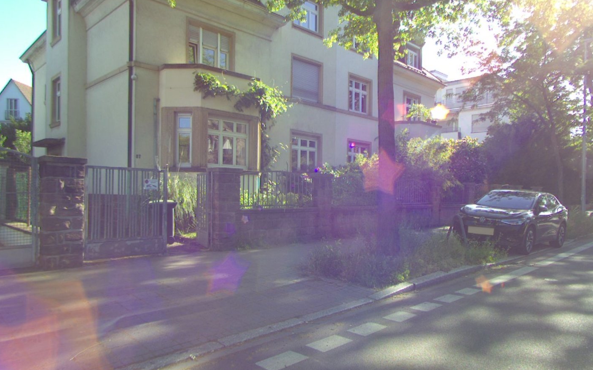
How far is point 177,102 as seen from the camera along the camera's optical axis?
1321 centimetres

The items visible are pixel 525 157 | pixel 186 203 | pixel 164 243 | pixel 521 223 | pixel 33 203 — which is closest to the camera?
pixel 33 203

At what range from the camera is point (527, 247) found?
428 inches

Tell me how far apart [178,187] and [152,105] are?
297 cm

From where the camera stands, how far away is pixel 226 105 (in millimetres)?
13909

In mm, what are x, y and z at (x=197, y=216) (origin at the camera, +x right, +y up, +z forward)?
(-2433, -749, 10146)

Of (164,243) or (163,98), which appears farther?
(163,98)

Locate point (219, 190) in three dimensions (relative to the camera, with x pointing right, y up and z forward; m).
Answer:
(-1.70, -0.12, 9.18)

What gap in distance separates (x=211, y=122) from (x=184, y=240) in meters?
6.77

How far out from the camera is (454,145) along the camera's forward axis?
22.3m

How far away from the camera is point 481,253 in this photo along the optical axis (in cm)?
912

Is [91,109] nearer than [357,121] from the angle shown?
Yes

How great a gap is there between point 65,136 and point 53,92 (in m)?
2.66

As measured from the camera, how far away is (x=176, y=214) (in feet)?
38.9

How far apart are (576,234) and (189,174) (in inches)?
529

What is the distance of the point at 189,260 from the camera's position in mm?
7746

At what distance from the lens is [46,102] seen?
57.0ft

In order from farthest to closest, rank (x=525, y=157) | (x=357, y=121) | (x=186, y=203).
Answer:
(x=525, y=157)
(x=357, y=121)
(x=186, y=203)

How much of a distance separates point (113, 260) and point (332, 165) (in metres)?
13.6

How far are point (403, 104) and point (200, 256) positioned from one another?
1906cm

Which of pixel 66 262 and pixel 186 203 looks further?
pixel 186 203

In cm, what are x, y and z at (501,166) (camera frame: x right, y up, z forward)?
(1327, 116, 2793)

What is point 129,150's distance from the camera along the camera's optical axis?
12938 mm
